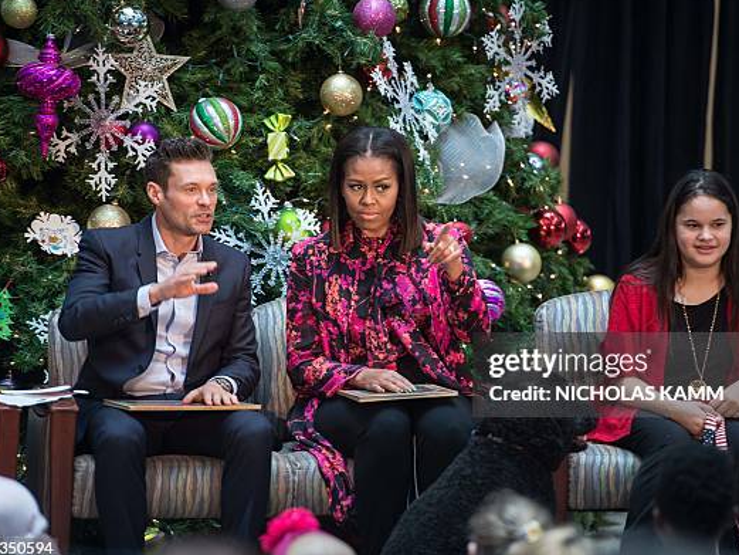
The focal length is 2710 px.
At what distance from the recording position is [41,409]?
27.3 feet

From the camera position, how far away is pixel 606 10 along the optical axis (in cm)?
1342

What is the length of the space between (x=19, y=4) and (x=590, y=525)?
11.1ft

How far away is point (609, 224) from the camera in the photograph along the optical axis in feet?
44.3

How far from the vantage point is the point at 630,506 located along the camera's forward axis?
314 inches

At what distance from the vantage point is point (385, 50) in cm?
1096

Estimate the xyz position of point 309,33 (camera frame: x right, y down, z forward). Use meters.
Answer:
(-0.24, -0.97, 10.82)

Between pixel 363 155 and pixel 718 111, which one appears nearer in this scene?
pixel 363 155

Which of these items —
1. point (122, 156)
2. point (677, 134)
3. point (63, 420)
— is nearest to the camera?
point (63, 420)

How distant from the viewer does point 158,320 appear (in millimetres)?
8788

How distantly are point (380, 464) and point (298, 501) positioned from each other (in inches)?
12.8

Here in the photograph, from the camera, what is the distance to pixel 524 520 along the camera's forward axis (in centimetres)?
413

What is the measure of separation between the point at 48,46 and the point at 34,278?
35.2 inches

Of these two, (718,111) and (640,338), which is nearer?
(640,338)

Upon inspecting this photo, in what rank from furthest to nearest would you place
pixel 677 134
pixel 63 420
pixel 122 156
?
1. pixel 677 134
2. pixel 122 156
3. pixel 63 420

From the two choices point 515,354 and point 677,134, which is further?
point 677,134

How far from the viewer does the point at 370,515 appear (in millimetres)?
8305

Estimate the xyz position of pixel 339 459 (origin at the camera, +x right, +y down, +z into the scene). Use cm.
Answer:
(-9, 58, 859)

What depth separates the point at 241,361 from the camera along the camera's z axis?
8.89 m

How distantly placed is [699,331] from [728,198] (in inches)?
18.0

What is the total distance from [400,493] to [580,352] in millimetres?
1374

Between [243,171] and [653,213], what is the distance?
340 cm

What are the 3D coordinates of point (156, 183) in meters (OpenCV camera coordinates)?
(-0.70, -0.31, 8.88)
